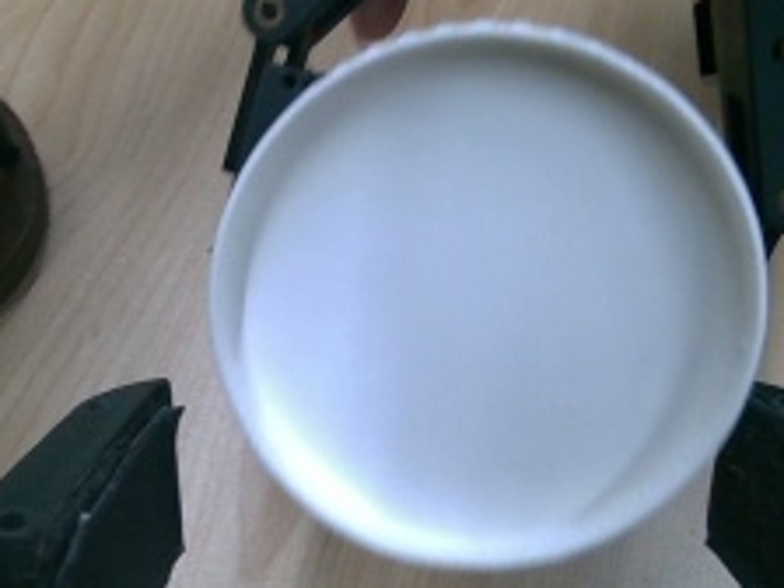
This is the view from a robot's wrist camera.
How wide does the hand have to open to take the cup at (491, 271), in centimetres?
5.8 centimetres

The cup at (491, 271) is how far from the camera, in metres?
0.082 metres

